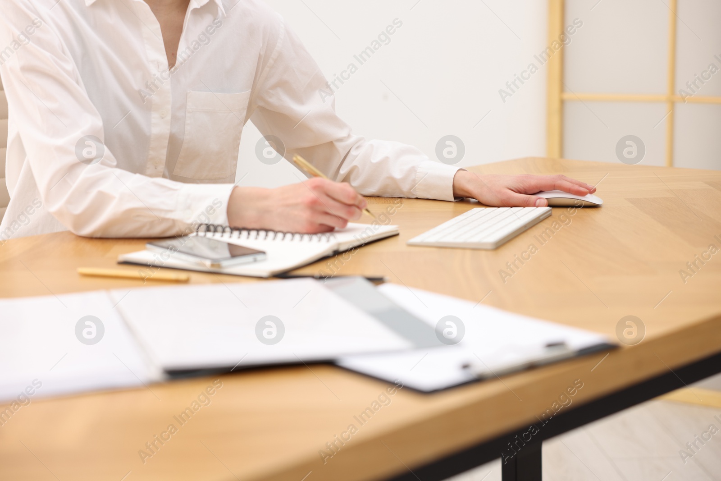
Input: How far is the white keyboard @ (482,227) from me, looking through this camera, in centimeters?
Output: It's about 112 cm away.
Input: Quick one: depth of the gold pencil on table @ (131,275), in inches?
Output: Maybe 38 in.
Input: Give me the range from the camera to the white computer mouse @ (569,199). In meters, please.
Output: That's 1.23 m.
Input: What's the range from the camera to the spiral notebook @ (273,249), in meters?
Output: Maybe 1.03 m.
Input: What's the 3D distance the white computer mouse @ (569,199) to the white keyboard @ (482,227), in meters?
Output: Somewhere around 0.16 m.
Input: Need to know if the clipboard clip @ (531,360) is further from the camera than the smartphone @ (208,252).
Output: nope
